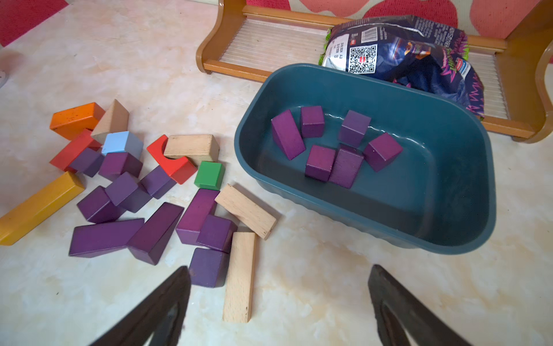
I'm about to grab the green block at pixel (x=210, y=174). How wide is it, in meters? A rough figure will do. 0.03
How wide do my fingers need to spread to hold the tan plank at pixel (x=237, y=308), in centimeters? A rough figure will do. 3
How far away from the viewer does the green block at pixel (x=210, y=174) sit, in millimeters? 247
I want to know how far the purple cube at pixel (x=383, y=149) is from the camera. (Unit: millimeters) 232
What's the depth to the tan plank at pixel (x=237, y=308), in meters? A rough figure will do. 0.18
